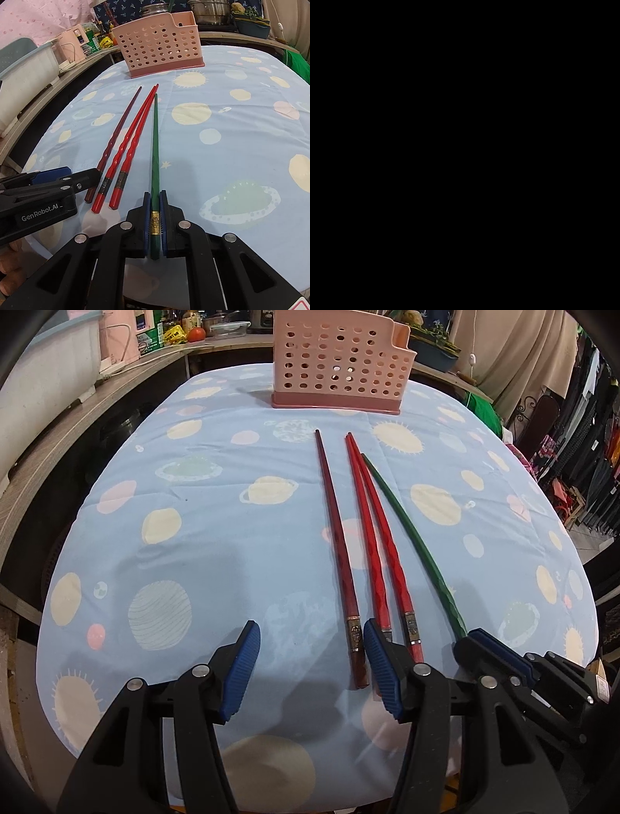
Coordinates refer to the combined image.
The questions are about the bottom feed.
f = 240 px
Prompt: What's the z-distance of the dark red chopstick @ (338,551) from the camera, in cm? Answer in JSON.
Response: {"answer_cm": 16}

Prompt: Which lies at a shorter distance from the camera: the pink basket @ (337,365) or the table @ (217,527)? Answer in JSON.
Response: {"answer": "table"}

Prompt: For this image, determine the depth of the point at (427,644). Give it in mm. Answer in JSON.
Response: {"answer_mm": 128}

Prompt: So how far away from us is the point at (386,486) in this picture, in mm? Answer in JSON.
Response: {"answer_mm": 191}

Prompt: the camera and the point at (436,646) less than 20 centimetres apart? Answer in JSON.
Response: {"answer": true}

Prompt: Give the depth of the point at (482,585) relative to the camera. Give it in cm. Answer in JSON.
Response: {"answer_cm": 15}

